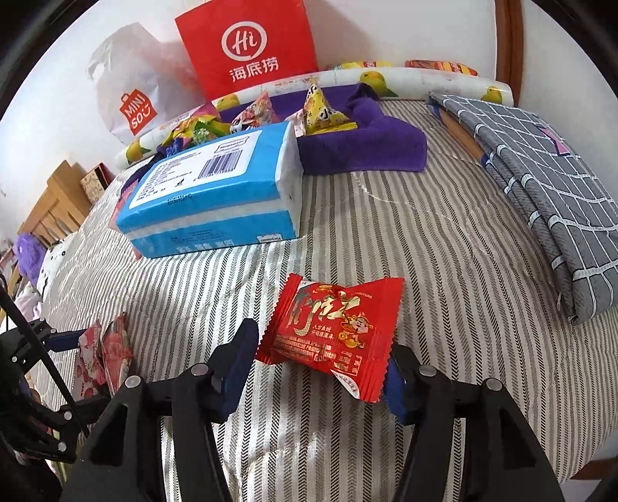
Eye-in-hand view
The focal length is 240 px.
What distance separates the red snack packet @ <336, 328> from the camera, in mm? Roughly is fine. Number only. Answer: 98
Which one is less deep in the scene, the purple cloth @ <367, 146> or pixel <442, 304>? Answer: pixel <442, 304>
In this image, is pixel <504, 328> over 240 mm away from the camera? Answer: no
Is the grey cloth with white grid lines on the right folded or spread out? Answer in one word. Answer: Folded
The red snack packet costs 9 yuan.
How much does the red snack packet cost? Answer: 9 yuan
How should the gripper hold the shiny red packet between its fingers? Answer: Grip it gently so the wrapper and its contents are not crushed.
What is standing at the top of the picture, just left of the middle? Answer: It is a red bag with a white circular logo and white lettering.
